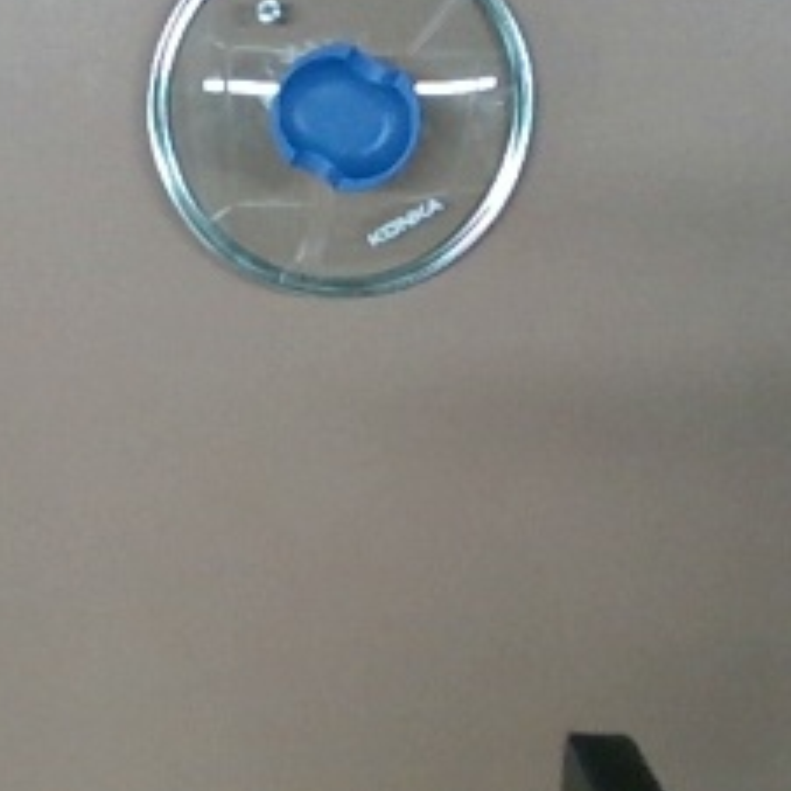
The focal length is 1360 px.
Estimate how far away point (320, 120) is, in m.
0.57
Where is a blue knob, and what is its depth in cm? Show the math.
Location: (344, 117)
Edge pixels: (285, 84), (411, 152)
Apparent size = sqrt((411 - 285)**2 + (152 - 84)**2) = 143 px
Real size ~ 6.0 cm
Depth = focal length * real size / apparent size = 1360 * 6.0 / 143 = 57.1 cm
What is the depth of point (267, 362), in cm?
64.4
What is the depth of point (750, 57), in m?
0.61
